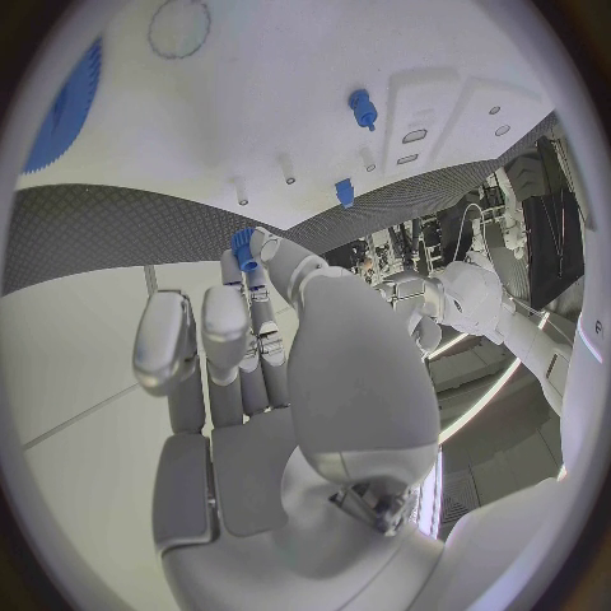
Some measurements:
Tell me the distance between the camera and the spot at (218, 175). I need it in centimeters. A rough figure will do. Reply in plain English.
Looking through the camera, the spot at (218, 175) is about 11 centimeters away.
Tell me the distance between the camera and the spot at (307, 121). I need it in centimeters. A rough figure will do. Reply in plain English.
Looking through the camera, the spot at (307, 121) is about 9 centimeters away.
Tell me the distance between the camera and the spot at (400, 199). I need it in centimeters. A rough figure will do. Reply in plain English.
Looking through the camera, the spot at (400, 199) is about 28 centimeters away.
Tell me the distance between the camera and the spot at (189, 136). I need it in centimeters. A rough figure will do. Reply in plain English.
Looking through the camera, the spot at (189, 136) is about 7 centimeters away.
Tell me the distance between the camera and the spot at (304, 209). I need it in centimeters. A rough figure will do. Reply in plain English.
Looking through the camera, the spot at (304, 209) is about 22 centimeters away.
